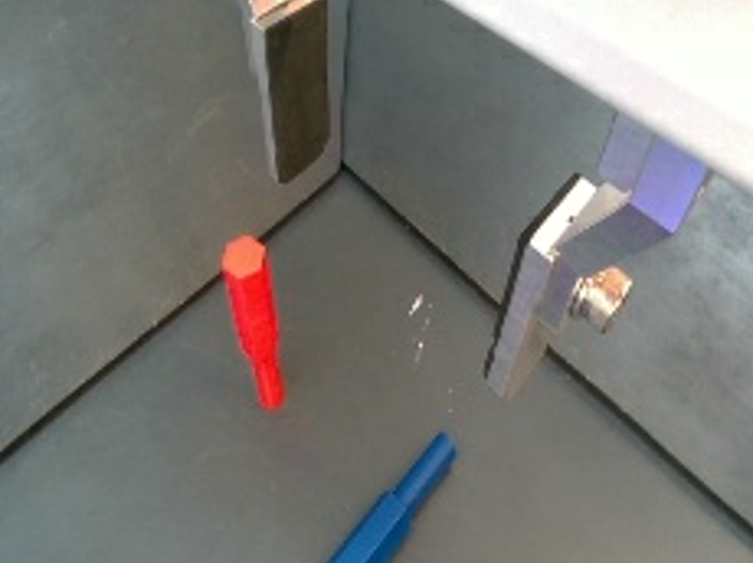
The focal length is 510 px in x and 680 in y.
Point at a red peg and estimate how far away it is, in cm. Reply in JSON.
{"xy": [257, 325], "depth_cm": 27.9}
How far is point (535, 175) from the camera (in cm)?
35.3
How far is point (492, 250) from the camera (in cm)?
37.1
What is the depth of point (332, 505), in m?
0.307
